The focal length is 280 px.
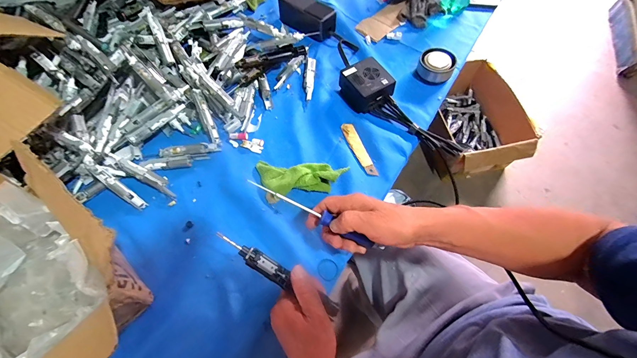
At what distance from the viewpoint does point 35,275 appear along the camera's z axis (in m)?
0.375

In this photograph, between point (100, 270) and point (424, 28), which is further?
point (424, 28)

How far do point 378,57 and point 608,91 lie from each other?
4.388 feet

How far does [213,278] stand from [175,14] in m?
0.542

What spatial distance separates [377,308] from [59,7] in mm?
846

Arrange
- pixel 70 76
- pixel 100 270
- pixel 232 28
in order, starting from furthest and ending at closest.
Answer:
pixel 232 28
pixel 70 76
pixel 100 270

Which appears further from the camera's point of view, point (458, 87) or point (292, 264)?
point (458, 87)

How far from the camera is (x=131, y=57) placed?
493mm

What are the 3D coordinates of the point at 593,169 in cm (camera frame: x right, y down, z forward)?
(108.6, -3.6, 110.7)

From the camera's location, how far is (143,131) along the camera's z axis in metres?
0.469

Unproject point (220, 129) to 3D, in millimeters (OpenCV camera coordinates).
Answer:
(-179, -90, 510)

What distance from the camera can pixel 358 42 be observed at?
0.600 m

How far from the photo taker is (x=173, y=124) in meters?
0.498

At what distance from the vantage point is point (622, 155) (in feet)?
3.677

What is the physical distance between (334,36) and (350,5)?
0.124 m

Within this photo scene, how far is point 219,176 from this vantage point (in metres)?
0.466

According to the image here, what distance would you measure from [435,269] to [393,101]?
0.301 meters

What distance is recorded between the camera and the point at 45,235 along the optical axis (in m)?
0.364

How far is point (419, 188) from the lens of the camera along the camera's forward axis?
107.0 cm

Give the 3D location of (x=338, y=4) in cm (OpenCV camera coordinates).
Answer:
(4.8, -41.4, 66.3)

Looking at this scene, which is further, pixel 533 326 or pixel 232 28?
pixel 232 28

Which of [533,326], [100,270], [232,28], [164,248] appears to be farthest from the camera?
[232,28]

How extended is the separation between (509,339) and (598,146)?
1262 millimetres
